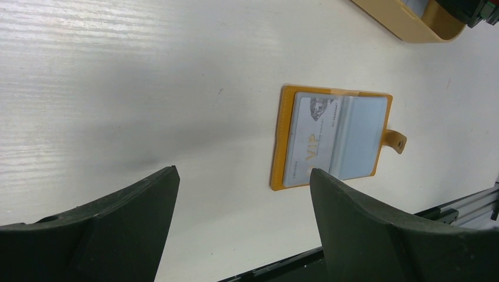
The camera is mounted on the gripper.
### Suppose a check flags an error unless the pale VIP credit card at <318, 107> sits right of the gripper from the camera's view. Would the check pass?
Yes

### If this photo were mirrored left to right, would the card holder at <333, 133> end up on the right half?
No

